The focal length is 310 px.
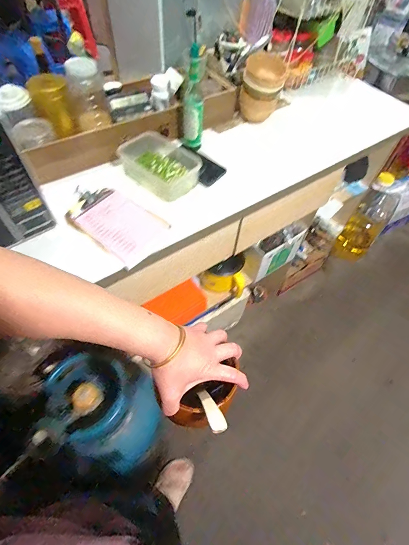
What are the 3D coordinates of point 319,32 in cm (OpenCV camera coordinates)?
(37.3, -78.0, 99.2)

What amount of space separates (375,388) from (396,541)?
24.37 inches

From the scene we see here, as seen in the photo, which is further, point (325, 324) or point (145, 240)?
point (325, 324)

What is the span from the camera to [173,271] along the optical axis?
762 mm

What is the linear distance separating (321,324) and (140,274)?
115.3 cm

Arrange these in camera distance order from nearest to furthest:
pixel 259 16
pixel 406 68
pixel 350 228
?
pixel 259 16 → pixel 406 68 → pixel 350 228

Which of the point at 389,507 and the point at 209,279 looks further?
the point at 389,507

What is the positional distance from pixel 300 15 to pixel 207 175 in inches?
21.99

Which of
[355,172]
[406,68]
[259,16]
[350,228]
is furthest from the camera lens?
[350,228]

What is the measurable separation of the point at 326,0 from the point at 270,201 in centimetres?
60.9

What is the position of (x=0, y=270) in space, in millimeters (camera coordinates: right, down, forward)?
(-173, -2, 259)

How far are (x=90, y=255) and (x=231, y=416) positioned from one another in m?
1.042

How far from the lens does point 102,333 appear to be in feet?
1.001

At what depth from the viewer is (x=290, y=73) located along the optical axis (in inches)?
38.94

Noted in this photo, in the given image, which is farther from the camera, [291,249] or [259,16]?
[291,249]

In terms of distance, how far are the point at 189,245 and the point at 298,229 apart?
0.583 m

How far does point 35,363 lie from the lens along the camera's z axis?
1.003 meters

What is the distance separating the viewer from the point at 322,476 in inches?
54.16

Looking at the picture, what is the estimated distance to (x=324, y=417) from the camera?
1.369 meters

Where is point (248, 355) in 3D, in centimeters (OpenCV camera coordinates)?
(21.4, 40.1, 147.9)

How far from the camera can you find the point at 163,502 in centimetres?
68.7

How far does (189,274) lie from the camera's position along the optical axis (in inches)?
32.45

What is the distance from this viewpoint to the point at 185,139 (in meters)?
0.809
